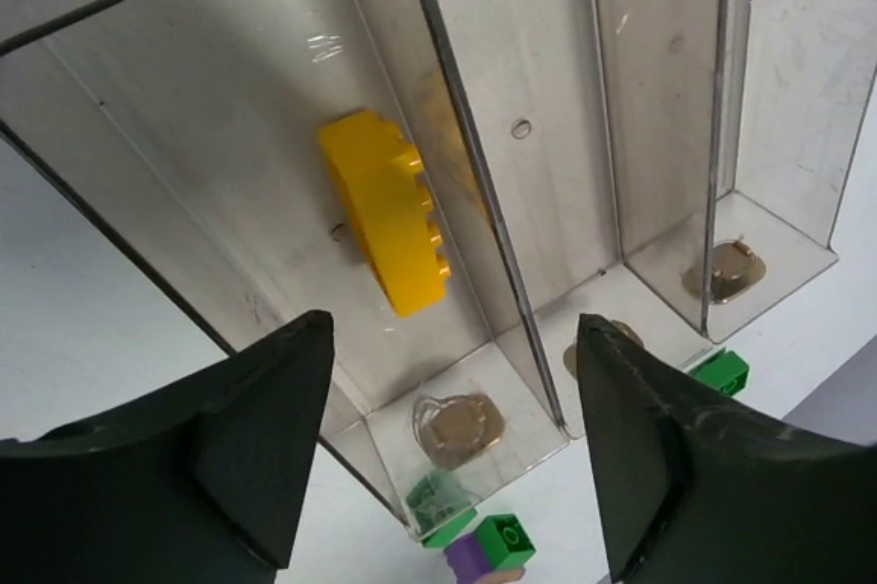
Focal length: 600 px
Operator: Getting the small green lego at pixel x=722, y=373 to the green brick at pixel x=501, y=534 means moving it which way on screen, right or left?
Robot: Left.
Operator: Does moving the yellow-orange lego at pixel x=372, y=163 to where the green brick at pixel x=501, y=534 is mean moving it farther from the camera or closer to the camera?
Robot: Farther.
Operator: I'm curious, is the green brick at pixel x=501, y=534 narrower than 1.9 cm? Write 1 for yes and 0 for no.
Robot: 0
Operator: In the picture, would the yellow-orange lego at pixel x=372, y=163 be moved right or left to get to the small green lego at pixel x=722, y=373?
Robot: Right.
Operator: To bring the green brick at pixel x=501, y=534 over to the small green lego at pixel x=722, y=373, does the robot need to move it down or up in the image?
Robot: Up.
Operator: On screen, must the green brick at pixel x=501, y=534 move down or up to reach the yellow-orange lego at pixel x=372, y=163?
Robot: Up.
Operator: If the yellow-orange lego at pixel x=372, y=163 is the reference, is the small green lego at pixel x=722, y=373 farther from the camera or closer?
Robot: Farther.
